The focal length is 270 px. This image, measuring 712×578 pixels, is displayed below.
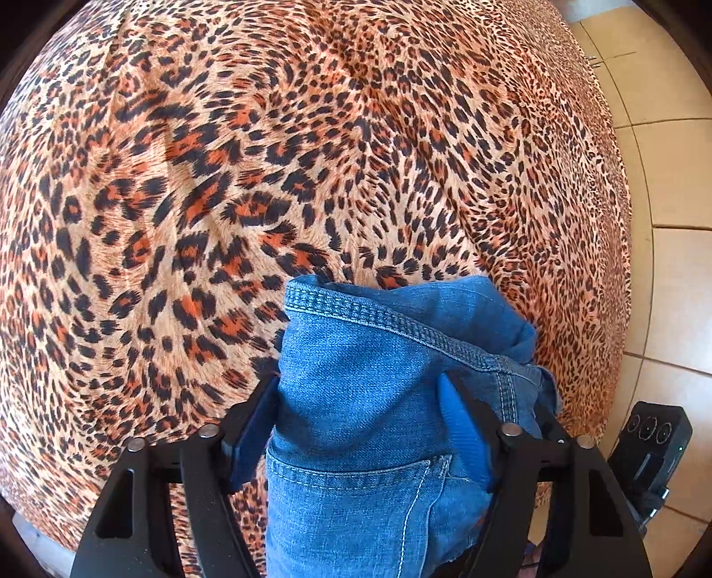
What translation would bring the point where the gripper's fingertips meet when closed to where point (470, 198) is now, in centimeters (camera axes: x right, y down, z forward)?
(7.3, -10.5, 2.9)

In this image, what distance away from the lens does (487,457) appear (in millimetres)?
64

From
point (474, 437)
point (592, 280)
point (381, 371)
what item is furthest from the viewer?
point (592, 280)

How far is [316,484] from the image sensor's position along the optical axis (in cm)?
9.3

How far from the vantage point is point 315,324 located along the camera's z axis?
0.323ft

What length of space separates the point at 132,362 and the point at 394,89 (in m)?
0.216

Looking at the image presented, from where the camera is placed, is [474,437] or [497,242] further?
[497,242]

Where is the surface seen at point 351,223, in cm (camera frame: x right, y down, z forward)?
(-0.4, -4.1, 13.5)

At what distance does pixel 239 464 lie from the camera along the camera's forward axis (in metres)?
0.065

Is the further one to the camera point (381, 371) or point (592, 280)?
point (592, 280)

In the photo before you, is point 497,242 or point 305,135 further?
point 497,242

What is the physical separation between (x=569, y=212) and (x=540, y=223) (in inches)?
2.95

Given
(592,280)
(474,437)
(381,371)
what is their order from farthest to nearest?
(592,280), (381,371), (474,437)

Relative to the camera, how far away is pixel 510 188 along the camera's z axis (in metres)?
0.175

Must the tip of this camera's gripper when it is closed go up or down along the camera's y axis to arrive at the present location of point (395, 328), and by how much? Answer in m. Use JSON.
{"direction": "up", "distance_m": 0.026}

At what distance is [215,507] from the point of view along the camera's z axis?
0.043 metres

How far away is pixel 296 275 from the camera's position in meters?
0.126

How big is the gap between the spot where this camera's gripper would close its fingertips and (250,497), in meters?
0.117

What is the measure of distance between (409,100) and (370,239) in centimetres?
10.2

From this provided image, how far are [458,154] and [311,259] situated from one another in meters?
0.122

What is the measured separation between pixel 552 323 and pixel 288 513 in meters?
0.255

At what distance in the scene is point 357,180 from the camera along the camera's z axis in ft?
0.439

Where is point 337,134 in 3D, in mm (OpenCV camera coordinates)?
(-11, -92, 127)

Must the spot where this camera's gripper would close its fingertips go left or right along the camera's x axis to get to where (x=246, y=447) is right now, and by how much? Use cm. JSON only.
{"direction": "left", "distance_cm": 3.5}

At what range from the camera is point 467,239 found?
0.159 metres

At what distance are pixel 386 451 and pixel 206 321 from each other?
98 mm

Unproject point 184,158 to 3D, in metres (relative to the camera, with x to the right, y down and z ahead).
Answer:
(-0.085, -0.071, 0.099)
